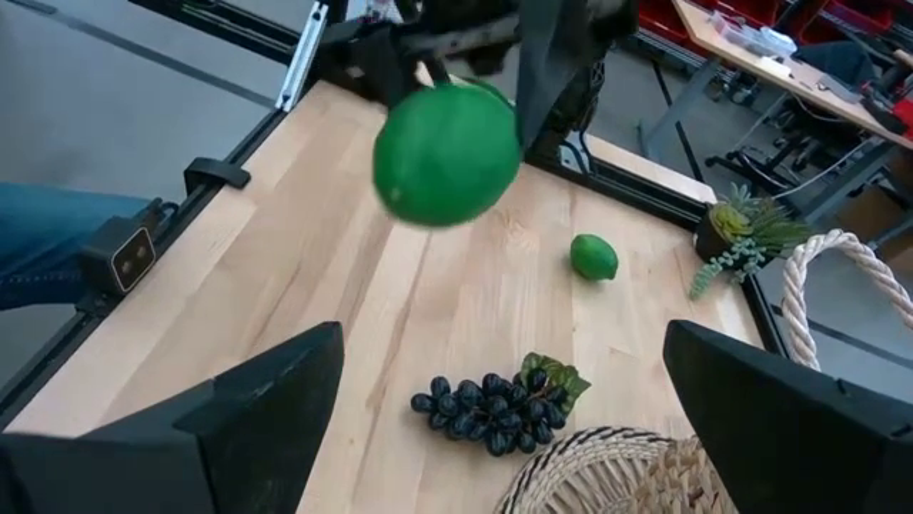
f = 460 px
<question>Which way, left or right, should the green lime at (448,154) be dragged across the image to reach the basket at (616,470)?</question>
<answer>right</answer>
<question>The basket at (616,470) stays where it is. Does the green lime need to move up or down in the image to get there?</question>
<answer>down</answer>
